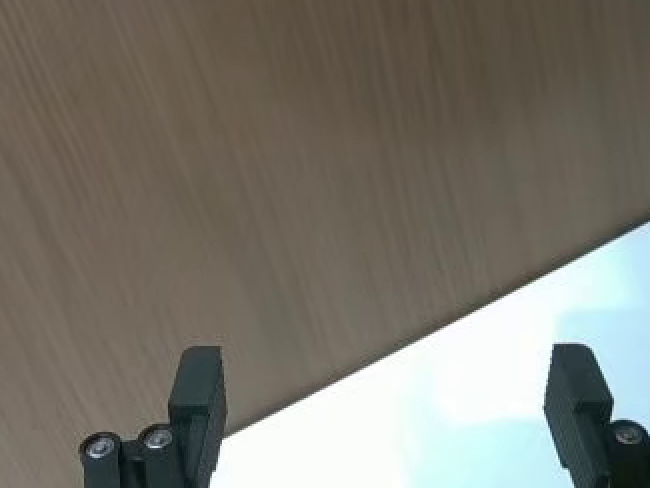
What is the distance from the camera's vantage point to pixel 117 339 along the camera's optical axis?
15.02 inches

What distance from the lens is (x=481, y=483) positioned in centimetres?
34.6

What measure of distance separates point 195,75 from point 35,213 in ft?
0.303

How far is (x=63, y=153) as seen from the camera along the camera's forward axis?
1.125 feet

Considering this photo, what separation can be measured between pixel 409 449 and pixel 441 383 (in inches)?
1.92

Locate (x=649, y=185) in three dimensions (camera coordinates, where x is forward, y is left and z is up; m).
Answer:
(0.486, -0.204, 0.037)

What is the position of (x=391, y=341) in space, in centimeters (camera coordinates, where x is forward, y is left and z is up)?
(44.7, -3.8, -5.4)

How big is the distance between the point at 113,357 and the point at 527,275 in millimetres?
242

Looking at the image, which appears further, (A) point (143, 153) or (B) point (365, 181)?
(B) point (365, 181)

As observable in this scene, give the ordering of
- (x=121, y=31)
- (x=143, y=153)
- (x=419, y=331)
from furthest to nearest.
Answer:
1. (x=419, y=331)
2. (x=143, y=153)
3. (x=121, y=31)

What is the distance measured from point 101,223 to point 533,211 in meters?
0.243

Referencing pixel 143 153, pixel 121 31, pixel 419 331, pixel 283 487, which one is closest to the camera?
pixel 121 31

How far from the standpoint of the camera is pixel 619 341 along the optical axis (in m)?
0.401

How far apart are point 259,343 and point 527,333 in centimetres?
14.5

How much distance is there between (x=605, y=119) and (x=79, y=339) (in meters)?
0.314

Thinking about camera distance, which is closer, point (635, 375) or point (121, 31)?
point (121, 31)

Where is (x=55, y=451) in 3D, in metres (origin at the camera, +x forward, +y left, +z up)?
(0.389, 0.130, -0.100)

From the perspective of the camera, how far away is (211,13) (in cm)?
34.6

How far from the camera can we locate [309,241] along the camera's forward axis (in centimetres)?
40.5

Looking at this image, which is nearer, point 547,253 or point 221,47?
point 221,47

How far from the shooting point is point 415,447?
379 mm

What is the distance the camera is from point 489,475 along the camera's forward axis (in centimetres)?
35.0

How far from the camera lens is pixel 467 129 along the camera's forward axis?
420mm
